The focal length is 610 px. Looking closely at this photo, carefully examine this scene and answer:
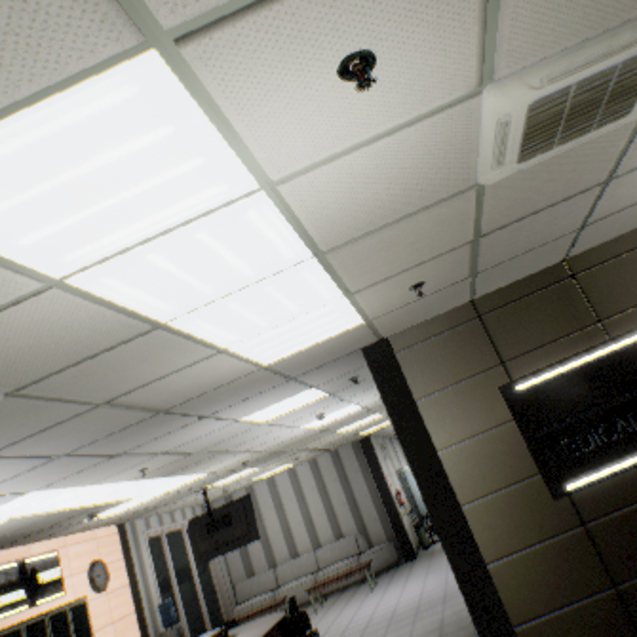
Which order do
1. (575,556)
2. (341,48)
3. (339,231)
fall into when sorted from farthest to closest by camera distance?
(575,556), (339,231), (341,48)

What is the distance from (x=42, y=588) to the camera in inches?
432

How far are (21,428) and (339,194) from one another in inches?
120

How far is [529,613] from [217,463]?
20.0ft

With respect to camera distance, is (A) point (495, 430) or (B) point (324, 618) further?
(B) point (324, 618)

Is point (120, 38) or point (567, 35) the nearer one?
point (120, 38)

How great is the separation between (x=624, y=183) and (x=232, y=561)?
16.5 meters

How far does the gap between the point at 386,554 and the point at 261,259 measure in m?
15.2

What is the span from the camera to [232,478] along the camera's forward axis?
14.3 metres

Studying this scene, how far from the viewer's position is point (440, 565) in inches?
572

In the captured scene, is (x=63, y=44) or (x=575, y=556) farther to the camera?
(x=575, y=556)

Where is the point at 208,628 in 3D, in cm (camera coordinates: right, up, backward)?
(-268, -737, -1638)

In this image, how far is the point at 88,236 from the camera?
7.75ft

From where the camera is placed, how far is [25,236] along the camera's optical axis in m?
2.21

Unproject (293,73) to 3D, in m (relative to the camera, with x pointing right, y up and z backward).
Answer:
(-0.08, 0.79, -1.86)

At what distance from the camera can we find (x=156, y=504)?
43.4 ft

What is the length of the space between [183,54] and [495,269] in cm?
421

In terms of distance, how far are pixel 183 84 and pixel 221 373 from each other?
361 cm

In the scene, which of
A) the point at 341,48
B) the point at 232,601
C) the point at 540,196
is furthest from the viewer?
the point at 232,601

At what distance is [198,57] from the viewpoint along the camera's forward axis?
5.41 feet

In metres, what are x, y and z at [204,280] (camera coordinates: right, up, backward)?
(-0.59, 0.22, -3.19)

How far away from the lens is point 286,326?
15.0 feet

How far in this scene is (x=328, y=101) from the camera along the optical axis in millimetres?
2073
